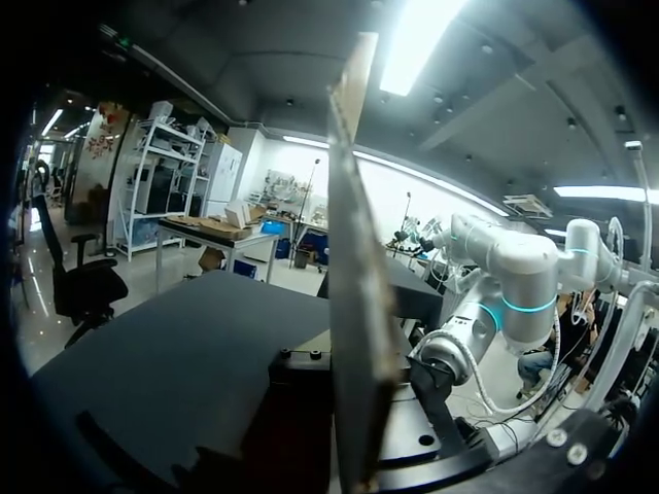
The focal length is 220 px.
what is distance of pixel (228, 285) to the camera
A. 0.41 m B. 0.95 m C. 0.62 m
C. 0.62 m
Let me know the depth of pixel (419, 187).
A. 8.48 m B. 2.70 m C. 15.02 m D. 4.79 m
D. 4.79 m
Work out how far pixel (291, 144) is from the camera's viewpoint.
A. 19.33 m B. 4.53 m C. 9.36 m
B. 4.53 m
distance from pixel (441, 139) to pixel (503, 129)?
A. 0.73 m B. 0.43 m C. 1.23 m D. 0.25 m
C. 1.23 m
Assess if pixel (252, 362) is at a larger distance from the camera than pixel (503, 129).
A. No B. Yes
A. No
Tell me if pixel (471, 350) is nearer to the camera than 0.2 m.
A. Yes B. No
B. No
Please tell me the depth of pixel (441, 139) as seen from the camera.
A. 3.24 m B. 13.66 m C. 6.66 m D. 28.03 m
A. 3.24 m
